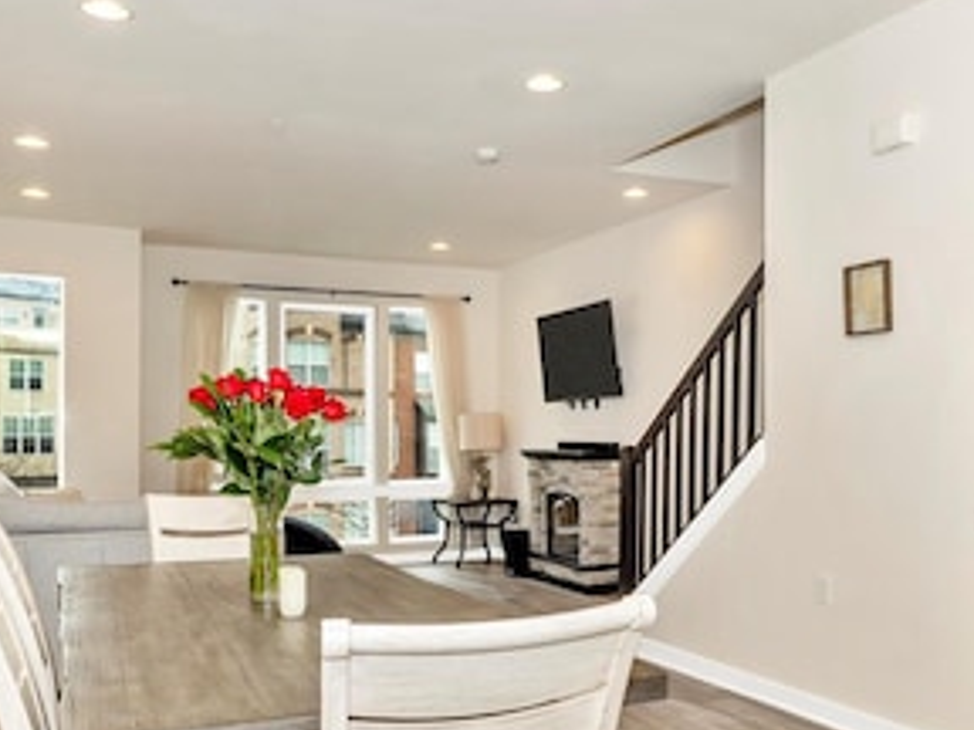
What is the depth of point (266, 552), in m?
2.391
